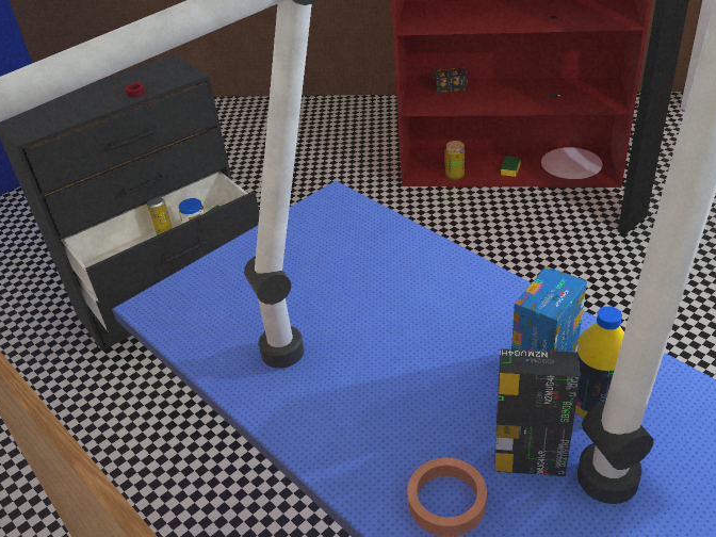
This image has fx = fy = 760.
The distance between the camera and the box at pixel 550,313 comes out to 0.99 m.
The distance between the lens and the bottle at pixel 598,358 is 0.97 m.
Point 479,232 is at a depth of 2.79 m.
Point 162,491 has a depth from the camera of 2.03 m.
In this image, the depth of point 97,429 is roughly 2.21 m.
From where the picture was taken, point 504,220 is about 2.83 m away.
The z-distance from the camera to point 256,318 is 1.27 m.
